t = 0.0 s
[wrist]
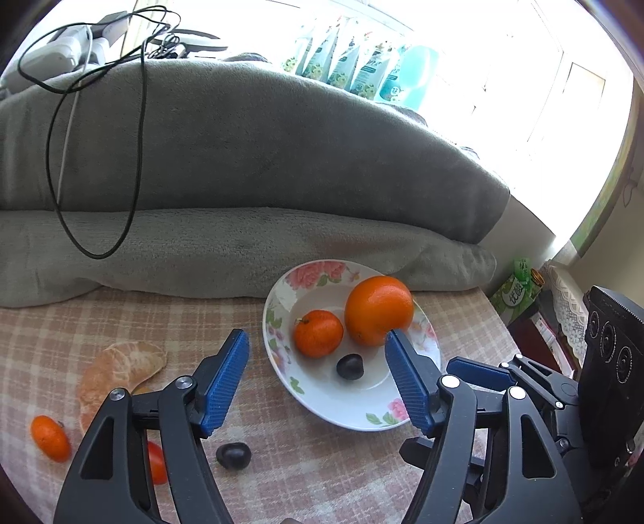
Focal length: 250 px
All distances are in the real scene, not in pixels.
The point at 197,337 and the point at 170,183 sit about 5 in from each other.
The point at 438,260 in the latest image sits 13 in from the camera.
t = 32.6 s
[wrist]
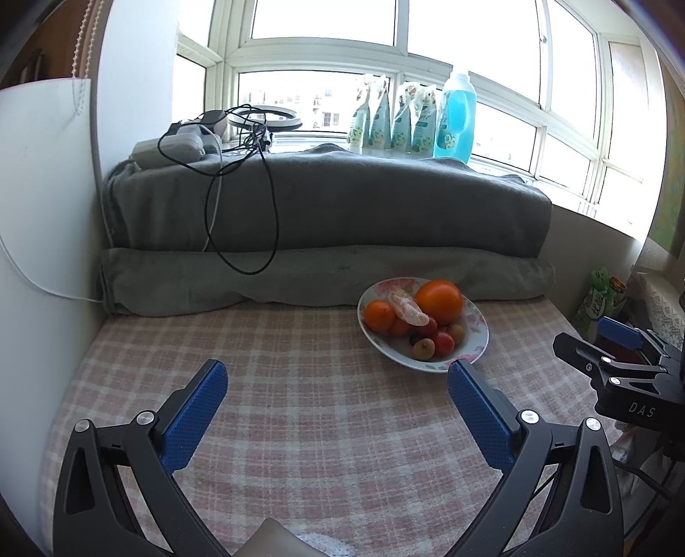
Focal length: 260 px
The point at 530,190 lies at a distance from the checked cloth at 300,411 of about 21 in.
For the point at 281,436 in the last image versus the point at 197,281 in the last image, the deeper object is the point at 197,281 in the last image.
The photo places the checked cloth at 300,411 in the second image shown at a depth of 10 in.
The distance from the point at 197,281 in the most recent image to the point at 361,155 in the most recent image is 12 in.
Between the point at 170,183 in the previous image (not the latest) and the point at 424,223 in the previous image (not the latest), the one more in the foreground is the point at 170,183 in the previous image (not the latest).
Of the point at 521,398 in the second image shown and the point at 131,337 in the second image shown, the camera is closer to the point at 521,398 in the second image shown.
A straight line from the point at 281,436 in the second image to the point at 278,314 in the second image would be 7 in long.
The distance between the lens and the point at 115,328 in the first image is 6 in.
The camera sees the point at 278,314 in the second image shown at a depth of 14 in.
